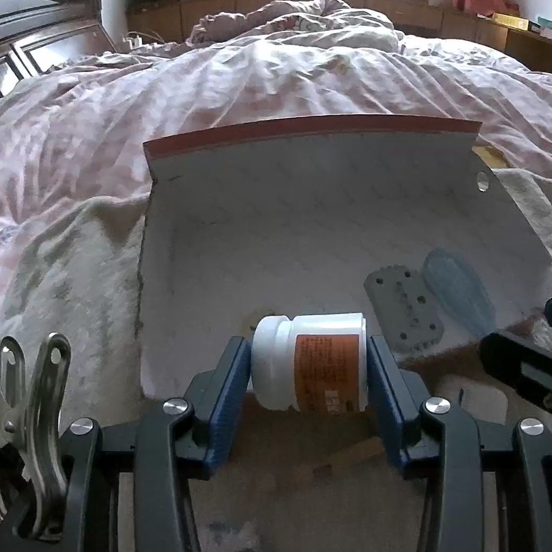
**Question:** Any idea how wide the orange label is? Answer in cm. Digits only.
**Answer:** 2.2

